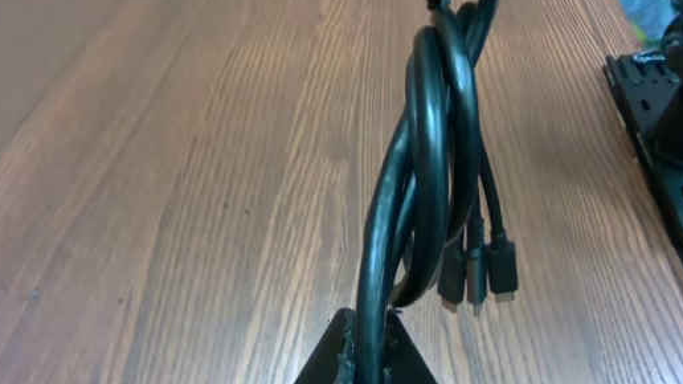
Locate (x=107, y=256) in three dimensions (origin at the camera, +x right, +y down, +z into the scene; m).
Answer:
(-0.230, 0.063, 0.444)

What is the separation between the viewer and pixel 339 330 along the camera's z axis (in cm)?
8.2

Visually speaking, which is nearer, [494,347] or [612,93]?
[494,347]

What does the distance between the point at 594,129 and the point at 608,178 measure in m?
0.066

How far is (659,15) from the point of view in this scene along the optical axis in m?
0.813

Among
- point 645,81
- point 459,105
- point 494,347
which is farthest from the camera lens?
point 645,81

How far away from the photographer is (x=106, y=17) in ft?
2.418

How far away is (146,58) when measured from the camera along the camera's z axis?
643 millimetres

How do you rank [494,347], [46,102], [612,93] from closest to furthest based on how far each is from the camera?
[494,347] < [612,93] < [46,102]

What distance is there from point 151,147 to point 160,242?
0.142 metres

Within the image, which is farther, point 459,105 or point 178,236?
point 178,236

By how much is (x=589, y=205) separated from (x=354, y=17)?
16.64 inches

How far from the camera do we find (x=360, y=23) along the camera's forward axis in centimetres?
61.9

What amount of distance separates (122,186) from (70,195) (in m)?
0.059

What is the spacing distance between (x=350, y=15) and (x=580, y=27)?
0.323 metres

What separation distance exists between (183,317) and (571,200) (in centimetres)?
37.2

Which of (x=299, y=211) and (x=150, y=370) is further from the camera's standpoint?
(x=299, y=211)

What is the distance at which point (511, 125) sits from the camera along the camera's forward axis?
0.462 meters

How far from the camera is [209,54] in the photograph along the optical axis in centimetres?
62.7

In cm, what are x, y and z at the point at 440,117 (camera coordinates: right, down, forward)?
(1.8, -1.3, 7.6)

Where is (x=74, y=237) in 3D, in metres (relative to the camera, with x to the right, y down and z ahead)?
(-0.274, 0.047, 0.465)

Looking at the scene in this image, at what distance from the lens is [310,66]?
22.70 inches

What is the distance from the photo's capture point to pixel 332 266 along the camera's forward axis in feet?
1.303
